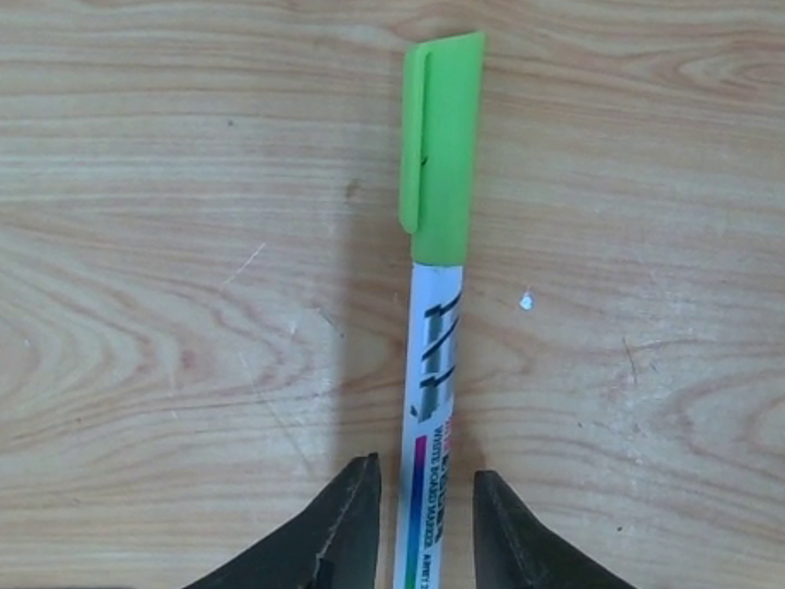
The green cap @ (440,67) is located 8.2 cm from the end effector's fingertips.
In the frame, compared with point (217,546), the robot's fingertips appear higher.
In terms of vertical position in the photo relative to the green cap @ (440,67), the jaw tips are further down.
